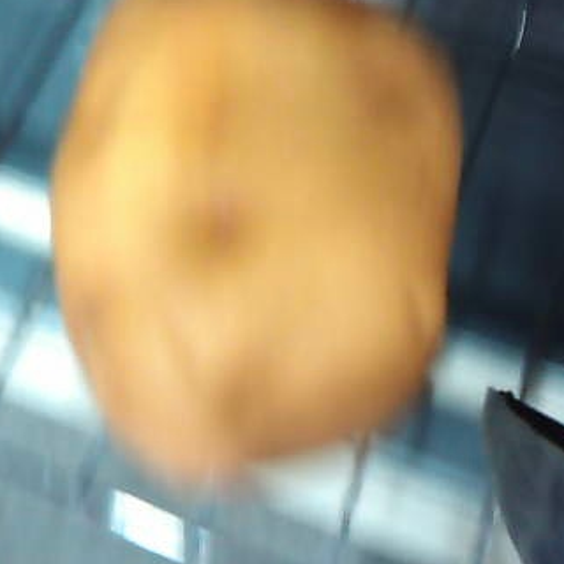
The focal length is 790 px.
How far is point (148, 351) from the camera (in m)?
0.105
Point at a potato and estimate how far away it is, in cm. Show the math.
Position in the image: (258, 164)
Edges: (53, 219), (453, 219)
Apparent span = 453 - 53 = 400 px
Actual span ≈ 5.9 cm
Distance = focal length · actual span / apparent span = 790 · 5.9 / 400 = 11.7 cm
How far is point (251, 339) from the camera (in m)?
0.104
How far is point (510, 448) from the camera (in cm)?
10.1
